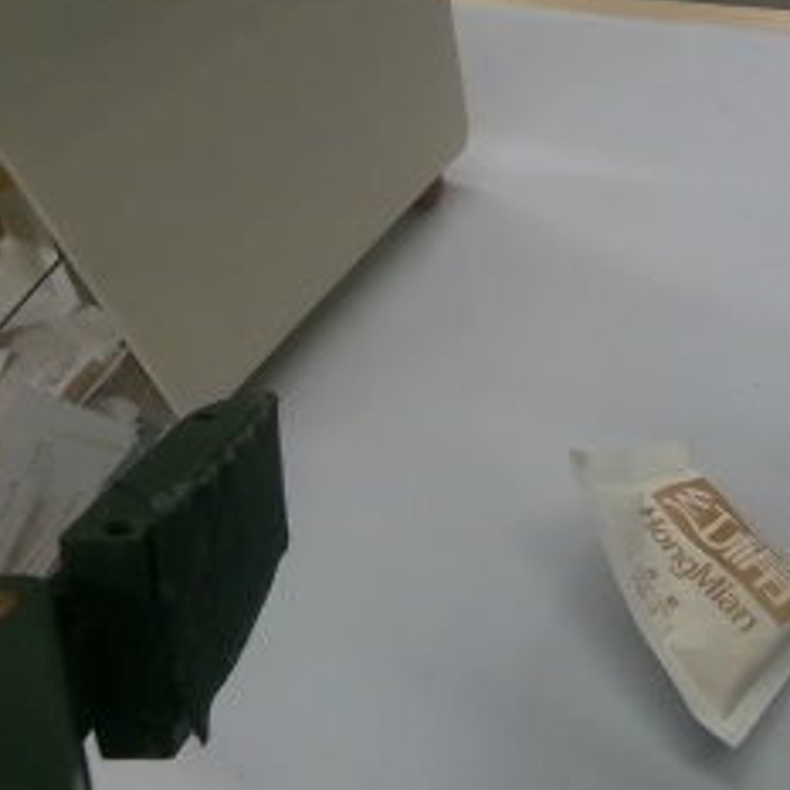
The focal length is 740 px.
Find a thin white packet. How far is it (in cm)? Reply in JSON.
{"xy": [727, 605], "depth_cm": 15.9}
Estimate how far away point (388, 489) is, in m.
0.204
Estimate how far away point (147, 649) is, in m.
0.067
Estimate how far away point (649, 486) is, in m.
0.186
